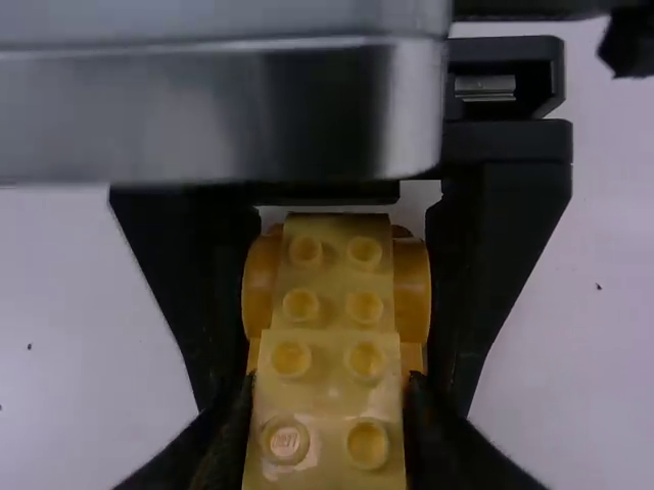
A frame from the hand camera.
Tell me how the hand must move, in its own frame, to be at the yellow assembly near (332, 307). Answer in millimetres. Using the gripper's own axes, the move from the fingertips to the yellow assembly near (332, 307) is 0 millimetres to the right, 17 millimetres up and 12 millimetres forward.
